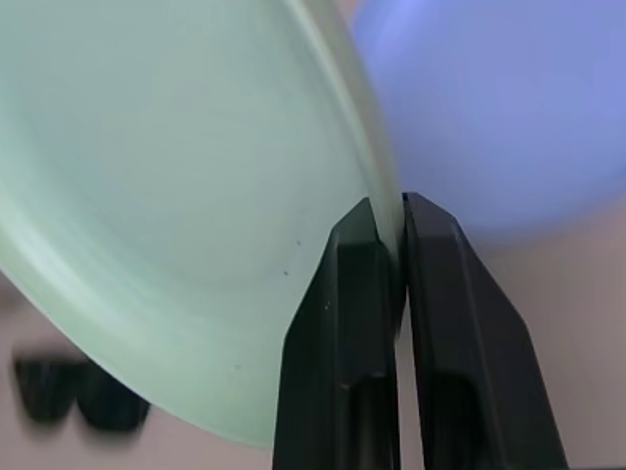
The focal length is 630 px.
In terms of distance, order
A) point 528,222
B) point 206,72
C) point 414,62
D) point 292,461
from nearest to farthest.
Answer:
point 292,461 → point 206,72 → point 528,222 → point 414,62

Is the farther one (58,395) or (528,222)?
(58,395)

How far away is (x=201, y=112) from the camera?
0.505 ft

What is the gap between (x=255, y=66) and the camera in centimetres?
13.7

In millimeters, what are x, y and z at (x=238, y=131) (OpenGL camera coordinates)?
(-18, 25, -150)

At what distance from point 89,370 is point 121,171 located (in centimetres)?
23.3

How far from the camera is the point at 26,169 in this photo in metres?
0.20

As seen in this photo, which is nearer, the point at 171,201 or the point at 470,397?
the point at 470,397

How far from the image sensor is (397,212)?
117mm

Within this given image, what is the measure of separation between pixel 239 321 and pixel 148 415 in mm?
199

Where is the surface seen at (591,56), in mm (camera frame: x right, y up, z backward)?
(121, 77, -259)

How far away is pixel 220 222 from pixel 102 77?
0.163 ft

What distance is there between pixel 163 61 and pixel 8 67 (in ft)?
0.21

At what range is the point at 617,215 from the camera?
0.768 ft

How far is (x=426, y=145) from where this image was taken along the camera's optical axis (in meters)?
0.30

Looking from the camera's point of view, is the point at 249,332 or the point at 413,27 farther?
the point at 413,27

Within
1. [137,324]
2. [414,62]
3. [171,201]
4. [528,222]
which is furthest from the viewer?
[414,62]

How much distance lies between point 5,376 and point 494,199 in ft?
1.26

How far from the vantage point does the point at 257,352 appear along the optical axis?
18.8 centimetres

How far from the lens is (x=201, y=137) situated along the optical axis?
0.16m

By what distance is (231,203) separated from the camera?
6.57 inches

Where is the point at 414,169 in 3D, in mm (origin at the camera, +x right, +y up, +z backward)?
(49, 31, -297)

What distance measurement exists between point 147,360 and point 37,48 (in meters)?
0.10
